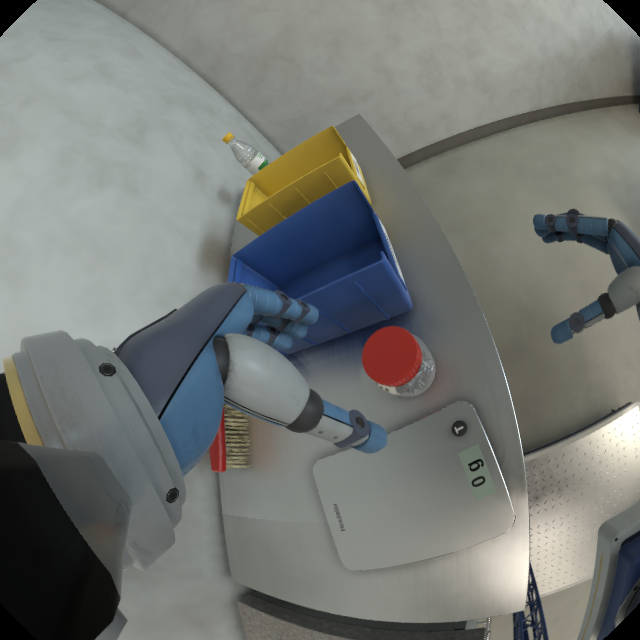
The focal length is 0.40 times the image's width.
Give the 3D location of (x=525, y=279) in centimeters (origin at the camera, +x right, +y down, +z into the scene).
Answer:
(92.4, -18.2, 89.0)

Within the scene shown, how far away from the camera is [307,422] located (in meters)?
0.09

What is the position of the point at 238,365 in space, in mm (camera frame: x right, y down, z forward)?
(-25, 14, 75)

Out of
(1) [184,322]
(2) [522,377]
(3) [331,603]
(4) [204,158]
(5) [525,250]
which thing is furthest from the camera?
(5) [525,250]

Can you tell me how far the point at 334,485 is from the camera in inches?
11.00

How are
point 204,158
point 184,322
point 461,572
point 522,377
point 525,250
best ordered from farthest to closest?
point 525,250
point 522,377
point 204,158
point 461,572
point 184,322

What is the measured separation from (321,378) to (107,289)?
16.37 inches

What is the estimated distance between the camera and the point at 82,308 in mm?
304

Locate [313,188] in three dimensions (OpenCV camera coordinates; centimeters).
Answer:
(-1.1, -22.6, 40.4)

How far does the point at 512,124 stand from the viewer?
3.563 ft

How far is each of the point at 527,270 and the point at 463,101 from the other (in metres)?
1.17

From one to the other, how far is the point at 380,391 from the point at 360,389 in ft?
0.09

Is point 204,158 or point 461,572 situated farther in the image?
point 204,158

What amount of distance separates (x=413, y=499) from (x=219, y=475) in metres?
0.37

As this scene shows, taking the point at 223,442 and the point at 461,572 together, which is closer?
the point at 461,572

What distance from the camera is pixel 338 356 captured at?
0.37m

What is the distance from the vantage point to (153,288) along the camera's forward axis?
451 millimetres

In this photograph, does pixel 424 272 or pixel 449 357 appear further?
pixel 424 272

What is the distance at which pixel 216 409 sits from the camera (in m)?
0.07

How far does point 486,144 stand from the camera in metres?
1.21

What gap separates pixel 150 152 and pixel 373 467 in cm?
87.7

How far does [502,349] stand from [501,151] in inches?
52.15

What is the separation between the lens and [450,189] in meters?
1.27
